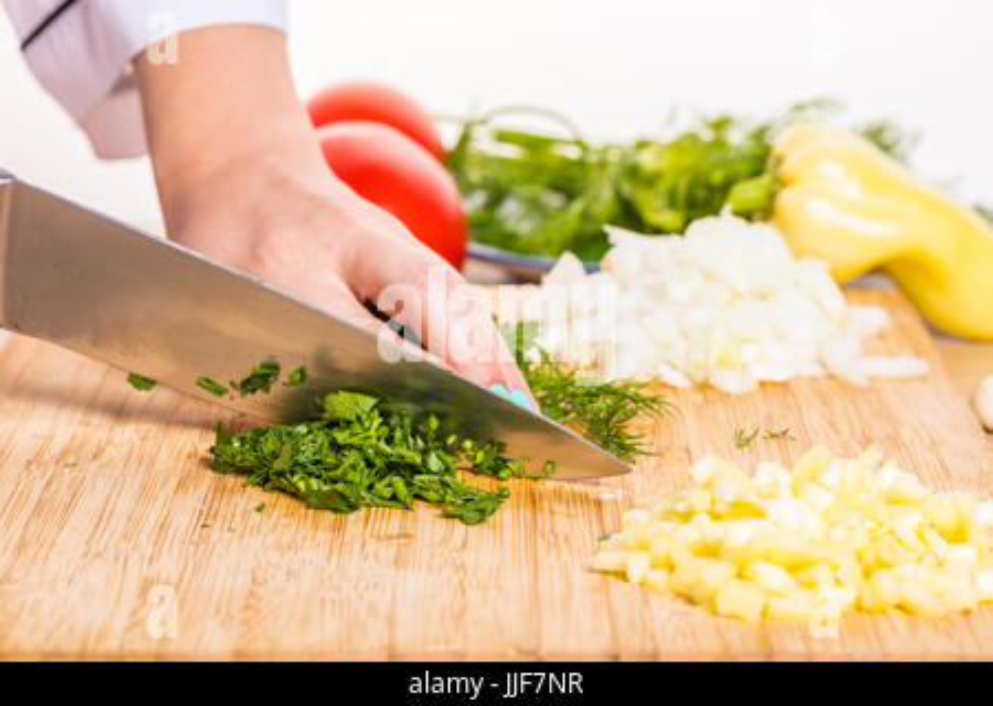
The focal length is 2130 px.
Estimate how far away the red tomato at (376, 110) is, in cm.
97.2
